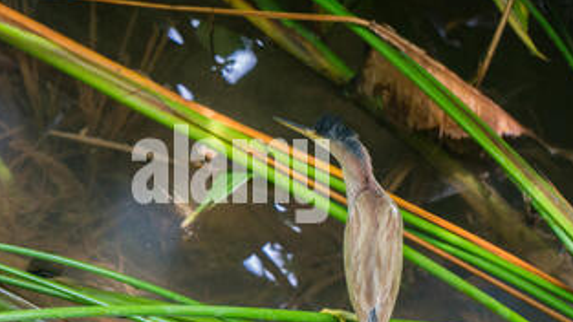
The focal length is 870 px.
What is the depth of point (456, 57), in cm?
159.7
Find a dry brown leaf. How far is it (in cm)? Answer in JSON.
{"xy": [420, 101], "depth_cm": 147.8}
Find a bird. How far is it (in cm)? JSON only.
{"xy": [363, 227], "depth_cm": 102.2}
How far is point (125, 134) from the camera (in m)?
1.576
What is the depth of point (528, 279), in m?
1.292
